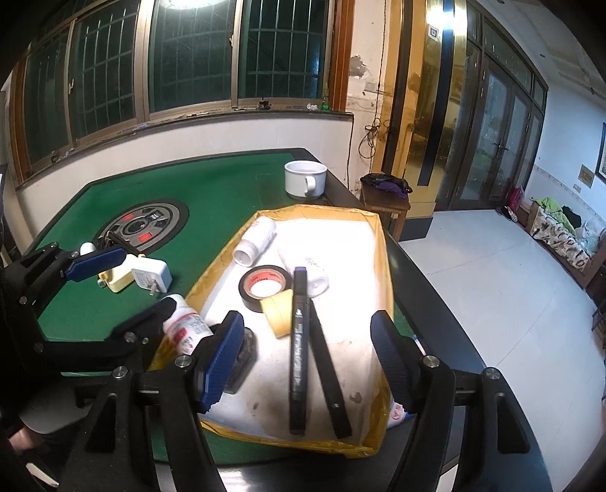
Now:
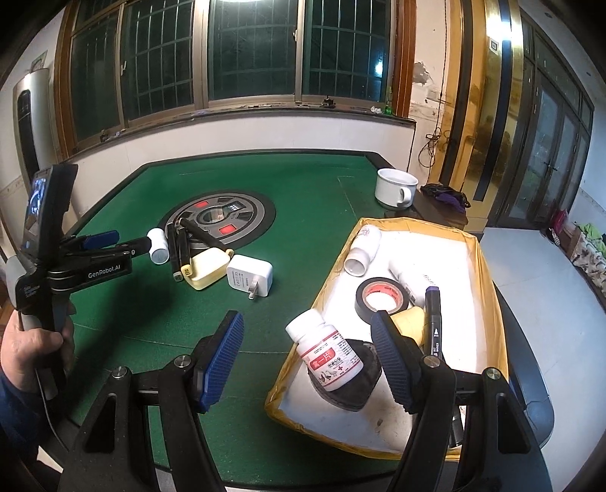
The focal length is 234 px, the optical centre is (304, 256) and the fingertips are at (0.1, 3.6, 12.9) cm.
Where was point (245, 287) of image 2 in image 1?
[147, 285]
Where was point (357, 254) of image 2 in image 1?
[242, 245]
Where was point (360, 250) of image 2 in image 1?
[245, 241]
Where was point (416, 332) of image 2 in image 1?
[285, 314]
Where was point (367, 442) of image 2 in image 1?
[243, 426]
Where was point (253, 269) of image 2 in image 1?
[150, 268]
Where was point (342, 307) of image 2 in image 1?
[231, 297]
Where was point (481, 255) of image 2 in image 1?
[382, 232]
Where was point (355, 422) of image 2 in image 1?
[232, 405]
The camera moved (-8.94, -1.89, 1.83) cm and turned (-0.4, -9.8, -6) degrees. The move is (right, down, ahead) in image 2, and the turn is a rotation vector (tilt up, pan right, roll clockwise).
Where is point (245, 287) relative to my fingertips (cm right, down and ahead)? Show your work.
Match in image 1: (147, 285)
Lens distortion: too large to triangulate
Depth ≈ 26.1 cm
Right of the camera ≈ -6.7 cm
Down from the camera ≈ 3.6 cm
Offset = (right, down, depth) - fingertips = (-6.7, 3.6, 26.1) - (0.1, 3.6, 12.9) = (-6.8, 0.0, 13.2) cm
Between the fingers? no
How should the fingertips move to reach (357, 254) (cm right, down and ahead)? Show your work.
Match in image 1: (242, 245)
Lens distortion: small
Corrected for the turn = (242, 245) rotated by (0.4, 9.8, 6) degrees = (285, 240)
Parallax in x = 285 - 357 = -72 px
Pixels from centre = 285 - 304 = -19 px
Depth = (focal length * move right - pixels from centre * move ahead) / parallax = (234 * (-8.94) - (-19) * 1.83) / (-72) = (-2091.96 - (-34.77)) / (-72) = -2057.19 / (-72) = 28.6 cm
Right of the camera = (x - centre x) * depth / focal length = (357 - 304) * 28.6 / 234 = 6.5 cm
Down from the camera = (y - centre y) * depth / focal length = (254 - 256) * 28.6 / 234 = -0.2 cm
Offset = (right, down, depth) - fingertips = (6.5, -0.2, 28.6) - (0.1, 3.6, 12.9) = (6.4, -3.8, 15.7) cm
Between the fingers? no
